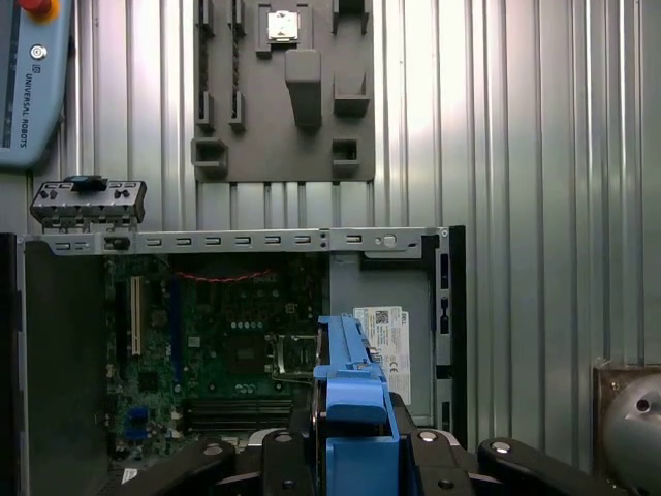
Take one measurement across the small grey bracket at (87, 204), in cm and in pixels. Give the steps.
Actual span ≈ 9.2 cm
Opposite edges: (31, 204), (144, 204)
Span in pixels = 144 − 31 = 113 px
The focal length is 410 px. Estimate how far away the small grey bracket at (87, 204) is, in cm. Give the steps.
Distance = focal length × actual span / span in pixels = 410 × 9.2 / 113 = 33.4 cm
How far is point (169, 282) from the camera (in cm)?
45.5
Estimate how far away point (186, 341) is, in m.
0.46
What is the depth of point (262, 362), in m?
0.46
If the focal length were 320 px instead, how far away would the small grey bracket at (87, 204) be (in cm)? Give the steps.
Distance = focal length × actual span / span in pixels = 320 × 9.2 / 113 = 26.1 cm
